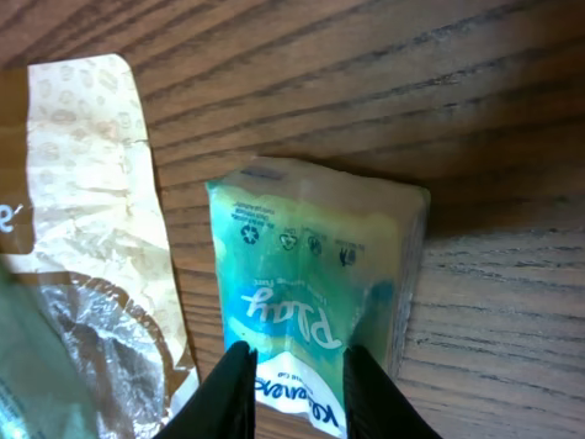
Question: What's the distance to the spot at pixel (x=575, y=301) from the camera position?
Answer: roughly 94 millimeters

Question: farther from camera: the spot at pixel (x=461, y=217) or the spot at pixel (x=64, y=331)?
Answer: the spot at pixel (x=64, y=331)

Question: Report the depth value at the spot at pixel (x=179, y=373).
Answer: roughly 179 millimeters

Question: Estimate how far the spot at pixel (x=461, y=217) lies from the spot at pixel (x=464, y=241) in the physical scene.
Answer: roughly 7 millimeters

Question: What's the depth of the spot at pixel (x=464, y=241) in this frame?
Answer: roughly 101 millimeters

Question: What depth does the camera see the spot at pixel (x=378, y=98) at?
Answer: roughly 96 millimeters

Question: please estimate depth for the spot at pixel (x=402, y=237)
Answer: roughly 86 millimeters

Question: I want to know how far the spot at pixel (x=179, y=373) is from the spot at pixel (x=402, y=237).
Answer: roughly 135 millimeters

